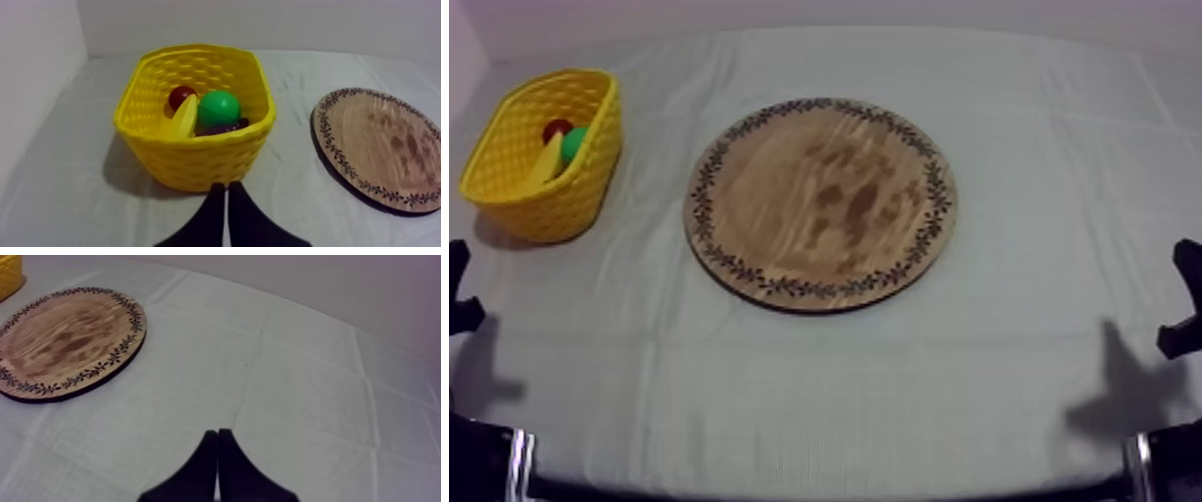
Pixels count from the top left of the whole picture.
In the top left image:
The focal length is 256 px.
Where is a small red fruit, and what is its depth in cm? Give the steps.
Position in the image: (180, 97)
Endpoints: (169, 105), (189, 87)
Size in the image = sqrt((189 - 169)^2 + (105 - 87)^2) = 27 px
Actual size ≈ 4.4 cm
Distance = focal length * actual size / size in the image = 256 * 4.4 / 27 = 41.7 cm
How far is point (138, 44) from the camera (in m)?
0.639
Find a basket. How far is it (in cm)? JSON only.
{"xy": [196, 164], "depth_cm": 26.9}
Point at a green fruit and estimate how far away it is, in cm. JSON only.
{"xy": [219, 108], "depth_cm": 37.2}
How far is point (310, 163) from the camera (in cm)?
36.4
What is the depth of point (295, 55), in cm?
63.9
